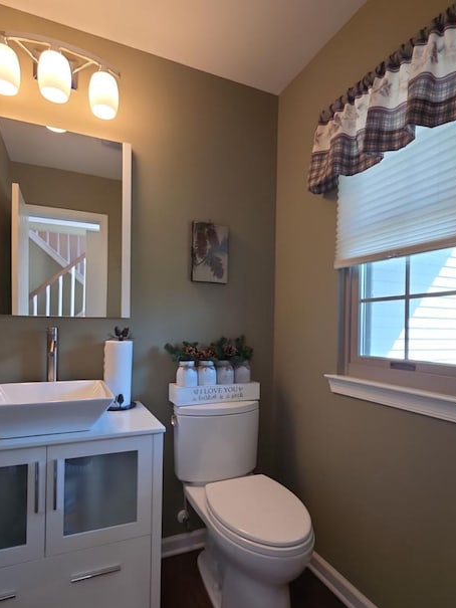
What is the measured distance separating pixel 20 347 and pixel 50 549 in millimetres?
813

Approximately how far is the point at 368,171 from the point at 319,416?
113cm

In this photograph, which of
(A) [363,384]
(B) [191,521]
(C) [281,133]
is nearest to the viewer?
(A) [363,384]

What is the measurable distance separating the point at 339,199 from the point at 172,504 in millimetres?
1738

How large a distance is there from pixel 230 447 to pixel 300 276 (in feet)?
3.14

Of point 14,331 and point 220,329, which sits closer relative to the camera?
point 14,331

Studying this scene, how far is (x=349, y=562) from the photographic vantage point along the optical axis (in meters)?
1.38

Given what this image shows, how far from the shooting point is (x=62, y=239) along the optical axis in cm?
151

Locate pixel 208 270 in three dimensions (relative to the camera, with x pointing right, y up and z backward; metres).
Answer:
(-0.11, 0.16, -1.79)

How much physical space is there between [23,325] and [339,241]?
149 centimetres

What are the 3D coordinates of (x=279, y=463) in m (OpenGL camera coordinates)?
(0.30, -0.94, -1.86)

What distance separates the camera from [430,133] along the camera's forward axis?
4.20 feet

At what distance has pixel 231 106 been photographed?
1951 mm

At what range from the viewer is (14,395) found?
4.17ft

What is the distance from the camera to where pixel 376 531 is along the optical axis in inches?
50.5

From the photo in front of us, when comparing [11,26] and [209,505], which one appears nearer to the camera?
[209,505]

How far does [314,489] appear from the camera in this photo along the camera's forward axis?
159 cm

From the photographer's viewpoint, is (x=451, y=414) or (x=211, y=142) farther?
(x=211, y=142)

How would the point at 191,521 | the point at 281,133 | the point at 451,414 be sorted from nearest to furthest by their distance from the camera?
the point at 451,414
the point at 191,521
the point at 281,133

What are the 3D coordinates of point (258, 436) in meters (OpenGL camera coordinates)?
(0.17, -0.77, -1.84)

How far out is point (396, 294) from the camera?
1.40m

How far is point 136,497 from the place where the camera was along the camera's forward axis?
1110 mm

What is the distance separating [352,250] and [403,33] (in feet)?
2.63
